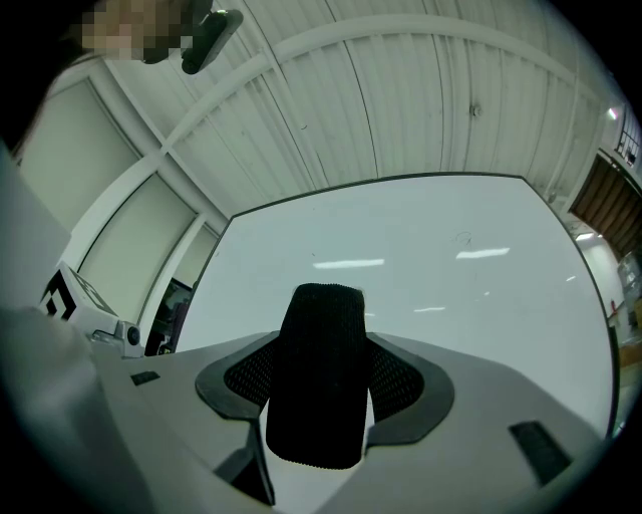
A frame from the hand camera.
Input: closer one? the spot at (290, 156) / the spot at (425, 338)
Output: the spot at (425, 338)
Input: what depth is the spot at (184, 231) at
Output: ~1.47 m
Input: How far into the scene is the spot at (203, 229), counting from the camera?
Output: ~1.69 m
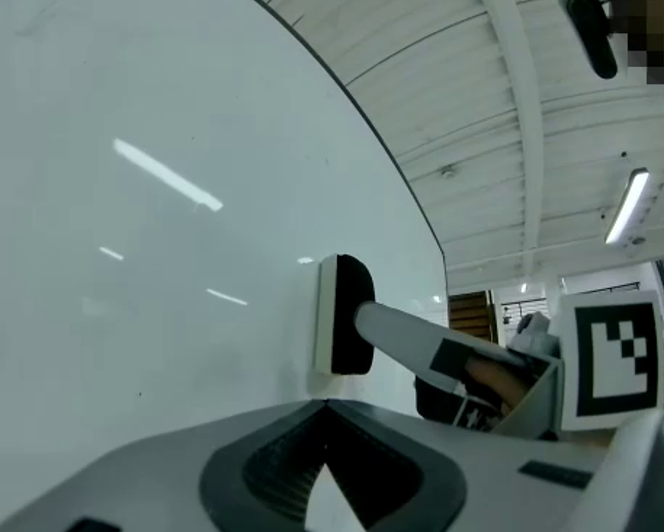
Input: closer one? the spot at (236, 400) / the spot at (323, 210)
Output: the spot at (236, 400)
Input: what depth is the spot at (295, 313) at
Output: ~0.18 m
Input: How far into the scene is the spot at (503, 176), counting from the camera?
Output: ~1.85 m
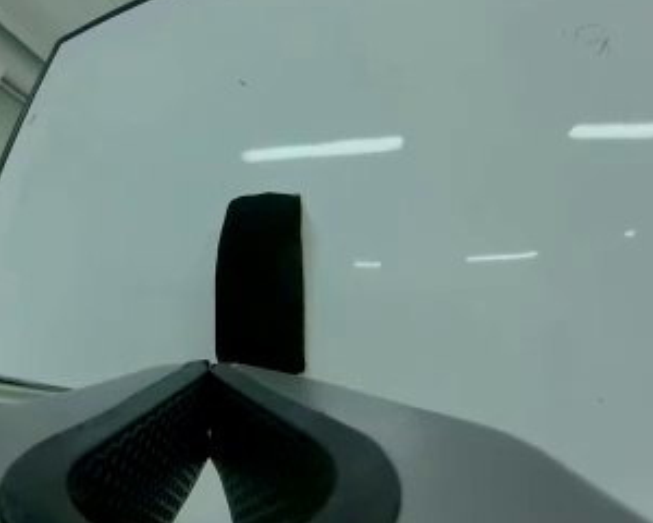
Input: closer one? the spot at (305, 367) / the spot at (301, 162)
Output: the spot at (305, 367)
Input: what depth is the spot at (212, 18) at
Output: ~0.31 m
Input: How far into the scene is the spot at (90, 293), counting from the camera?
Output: ~0.24 m
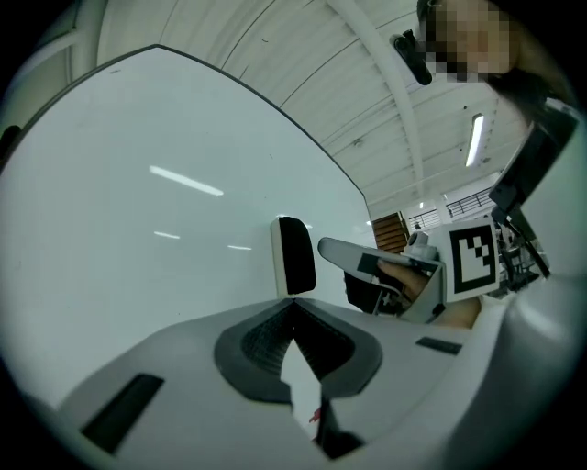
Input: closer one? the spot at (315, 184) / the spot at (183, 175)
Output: the spot at (183, 175)
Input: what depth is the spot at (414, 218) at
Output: ~3.38 m
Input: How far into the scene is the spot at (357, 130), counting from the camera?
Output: ~1.56 m
